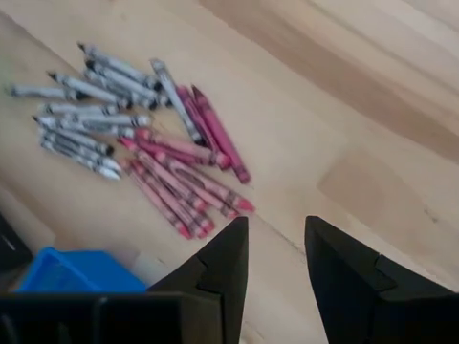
State whether the pink-maroon crayon at (x=207, y=111) appears left or right of the gripper. Reply in plain English. Answer: Left for the pink-maroon crayon at (x=207, y=111).
Align with the grey-white crayon at (x=158, y=63): left or right? Reply in plain English. Answer: My answer: left.
Estimate the left/right move needed to align the gripper with the pink crayon at (x=212, y=158). Reply in plain English. Answer: 4.1 centimetres left, approximately.
